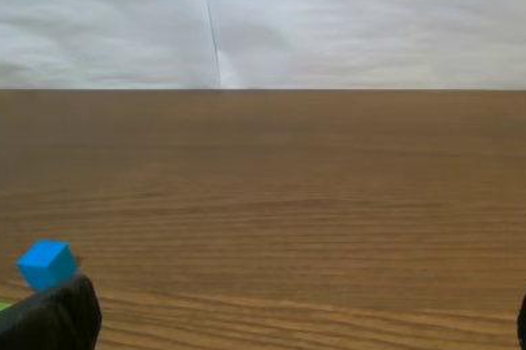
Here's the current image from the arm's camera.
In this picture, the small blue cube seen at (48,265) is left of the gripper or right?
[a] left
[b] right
[a]
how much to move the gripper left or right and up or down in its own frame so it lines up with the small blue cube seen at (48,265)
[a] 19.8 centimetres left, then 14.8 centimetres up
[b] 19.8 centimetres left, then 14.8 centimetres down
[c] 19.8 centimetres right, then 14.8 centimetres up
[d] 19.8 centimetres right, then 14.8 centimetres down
[b]
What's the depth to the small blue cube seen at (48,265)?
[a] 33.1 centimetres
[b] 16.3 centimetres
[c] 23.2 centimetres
[a]
